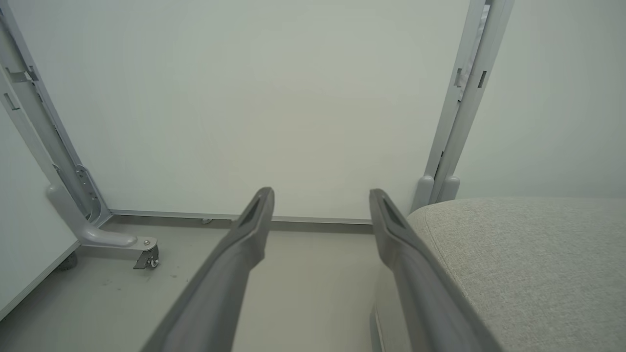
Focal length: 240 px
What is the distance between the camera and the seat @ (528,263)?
25.3 cm
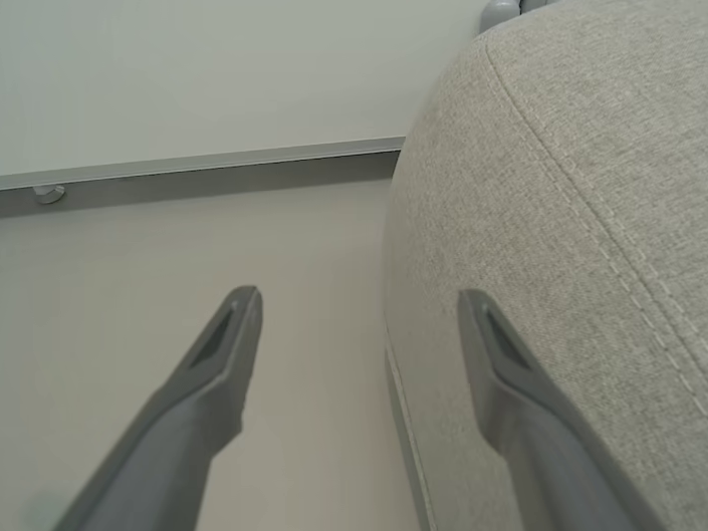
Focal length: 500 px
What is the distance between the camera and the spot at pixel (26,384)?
48.5 cm
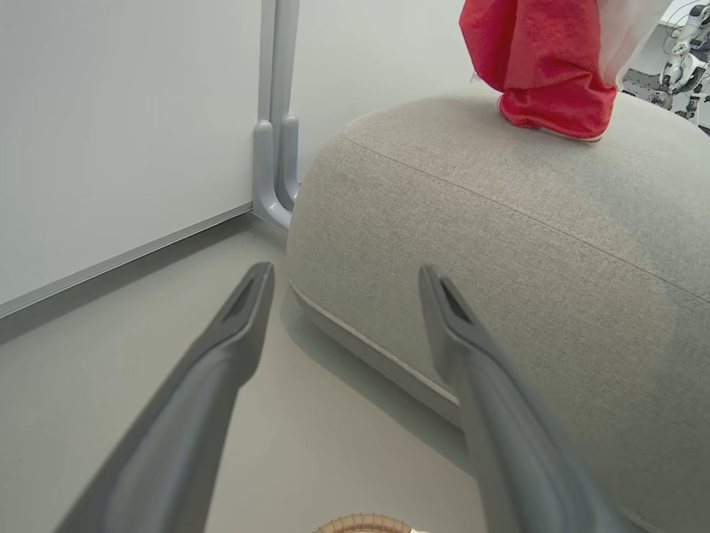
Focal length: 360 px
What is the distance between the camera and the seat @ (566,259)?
30.8 cm
